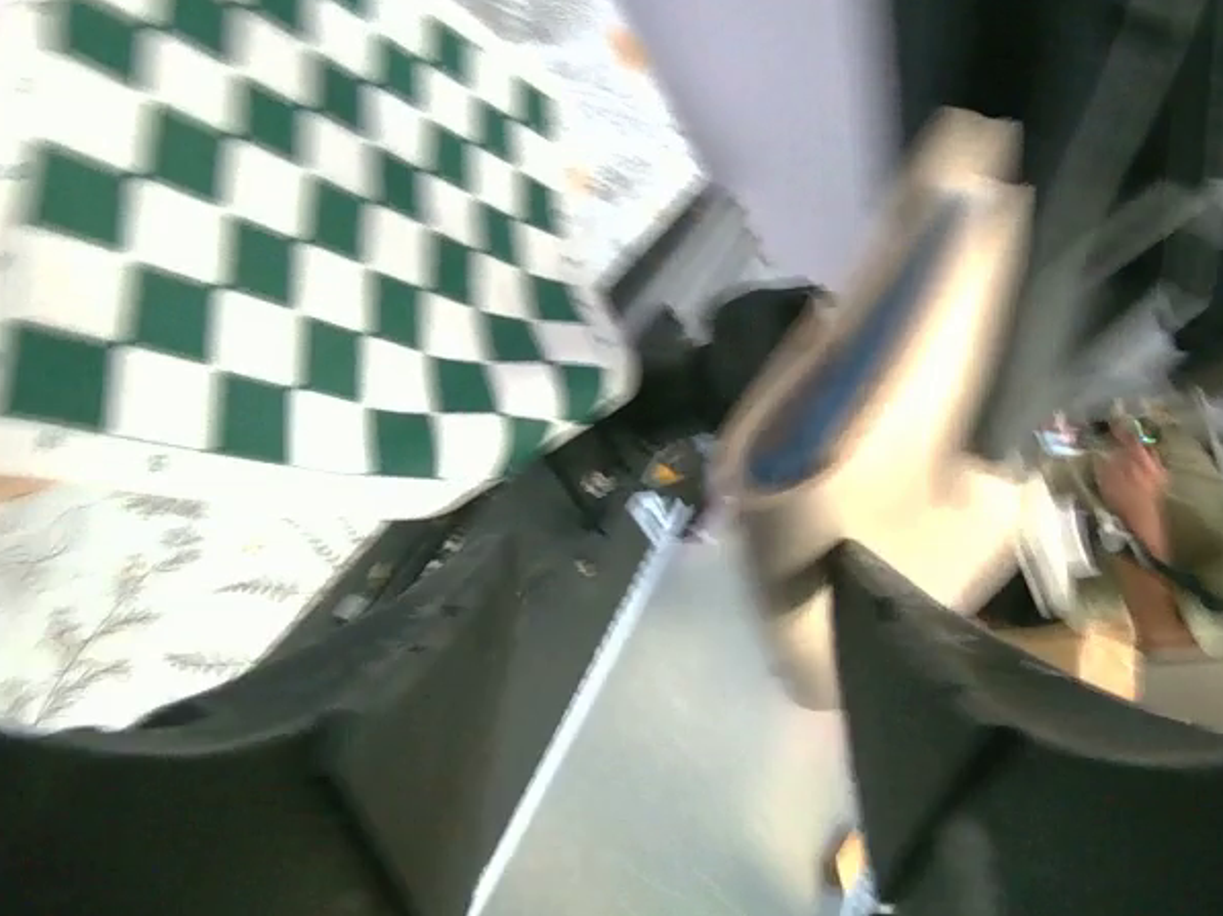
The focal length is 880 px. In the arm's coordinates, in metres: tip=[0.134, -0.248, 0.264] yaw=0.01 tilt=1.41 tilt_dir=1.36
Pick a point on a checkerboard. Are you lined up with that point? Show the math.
Checkerboard: at (275, 312)
Spot straight below the gripper: (36, 681)
Error right in the picture: about 0.050 m
Error up in the picture: about 0.168 m
Picture right, in the arm's axes = (cos(yaw), sin(yaw)) = (cos(0.01), sin(0.01)) = (1.000, 0.010)
Picture up, in the arm's axes = (-sin(yaw), cos(yaw)) = (-0.010, 1.000)
Move = error right * picture right + error up * picture up = 0.050 * (1.000, 0.010) + 0.168 * (-0.010, 1.000) = (0.048, 0.169) m
Target = tip + move = (0.134, -0.248) + (0.048, 0.169) = (0.182, -0.079) m
Distance to move = sqrt(0.048^2 + 0.169^2) = 0.176 m
Lined up (within 0.02 m)? 0.176 >= 0.02, so no
